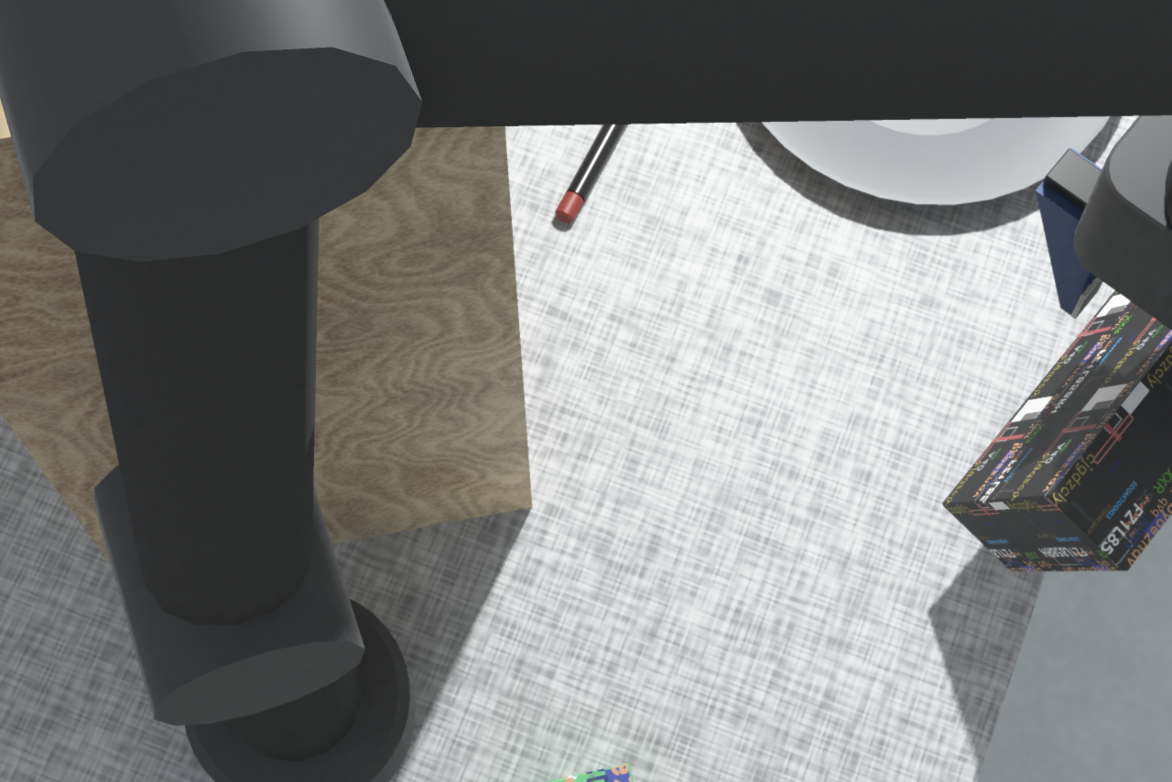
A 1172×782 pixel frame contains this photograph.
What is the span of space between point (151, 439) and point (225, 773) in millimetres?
327

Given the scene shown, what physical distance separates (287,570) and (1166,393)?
322 mm

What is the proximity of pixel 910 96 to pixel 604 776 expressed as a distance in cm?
40.2

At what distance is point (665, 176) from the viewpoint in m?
0.909

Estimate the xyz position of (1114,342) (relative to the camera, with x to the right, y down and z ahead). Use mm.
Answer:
(192, -17, 797)

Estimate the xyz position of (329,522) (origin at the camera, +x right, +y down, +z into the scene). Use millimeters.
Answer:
(-97, 50, 828)

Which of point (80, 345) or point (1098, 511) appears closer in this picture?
point (80, 345)

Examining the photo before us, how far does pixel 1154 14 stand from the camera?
18.14 inches

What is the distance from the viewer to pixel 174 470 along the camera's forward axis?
499mm

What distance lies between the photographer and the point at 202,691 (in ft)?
2.043

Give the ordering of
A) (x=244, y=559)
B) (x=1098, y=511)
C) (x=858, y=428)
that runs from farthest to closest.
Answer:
(x=858, y=428)
(x=1098, y=511)
(x=244, y=559)

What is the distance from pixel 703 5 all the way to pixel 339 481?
0.422 meters

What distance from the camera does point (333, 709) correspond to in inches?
29.61

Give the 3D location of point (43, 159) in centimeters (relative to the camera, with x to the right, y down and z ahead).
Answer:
(-8.1, -3.5, 32.8)

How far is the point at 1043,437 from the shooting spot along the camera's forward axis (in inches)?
30.78

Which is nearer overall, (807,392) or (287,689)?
(287,689)

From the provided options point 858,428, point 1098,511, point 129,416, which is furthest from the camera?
point 858,428

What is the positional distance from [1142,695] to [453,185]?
4.041 feet

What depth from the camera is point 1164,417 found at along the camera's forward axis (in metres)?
0.747

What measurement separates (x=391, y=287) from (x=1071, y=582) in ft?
3.872

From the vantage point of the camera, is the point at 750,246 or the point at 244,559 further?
the point at 750,246

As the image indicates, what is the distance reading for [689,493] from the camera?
2.826 ft

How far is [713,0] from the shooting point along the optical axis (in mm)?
392
